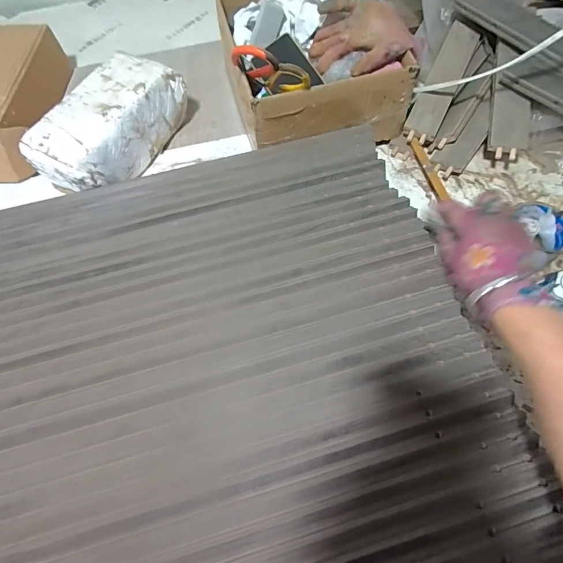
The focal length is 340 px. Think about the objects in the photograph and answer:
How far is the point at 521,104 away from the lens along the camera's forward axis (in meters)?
0.536

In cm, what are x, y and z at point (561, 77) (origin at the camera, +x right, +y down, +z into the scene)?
(43.2, -31.5, 52.2)

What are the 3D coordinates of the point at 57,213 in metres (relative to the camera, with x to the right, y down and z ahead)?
(-0.308, -0.094, 0.467)

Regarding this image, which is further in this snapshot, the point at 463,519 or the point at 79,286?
the point at 79,286

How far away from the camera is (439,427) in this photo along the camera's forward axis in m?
0.343

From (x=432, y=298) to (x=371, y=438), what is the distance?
0.175 meters

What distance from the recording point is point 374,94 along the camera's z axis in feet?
1.586

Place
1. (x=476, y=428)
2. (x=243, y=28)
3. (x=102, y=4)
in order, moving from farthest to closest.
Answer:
(x=102, y=4), (x=243, y=28), (x=476, y=428)

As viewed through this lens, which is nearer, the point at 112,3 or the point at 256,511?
the point at 256,511

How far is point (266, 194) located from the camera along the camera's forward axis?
0.463 metres

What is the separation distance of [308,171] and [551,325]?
333mm

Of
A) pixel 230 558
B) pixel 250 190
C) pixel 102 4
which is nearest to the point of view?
pixel 230 558

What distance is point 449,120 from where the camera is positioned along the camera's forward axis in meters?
0.568

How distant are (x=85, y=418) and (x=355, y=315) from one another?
31.2cm

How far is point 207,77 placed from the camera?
0.674 meters

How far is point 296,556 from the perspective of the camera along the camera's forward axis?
29.6cm

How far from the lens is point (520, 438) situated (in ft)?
1.090

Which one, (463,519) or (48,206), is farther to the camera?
(48,206)

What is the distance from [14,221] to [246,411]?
1.355ft

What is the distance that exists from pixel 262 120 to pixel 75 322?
0.362 metres

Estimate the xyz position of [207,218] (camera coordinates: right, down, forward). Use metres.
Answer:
(-0.098, -0.084, 0.452)

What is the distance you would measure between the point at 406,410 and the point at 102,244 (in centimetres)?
41.4

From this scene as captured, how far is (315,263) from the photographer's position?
420 mm
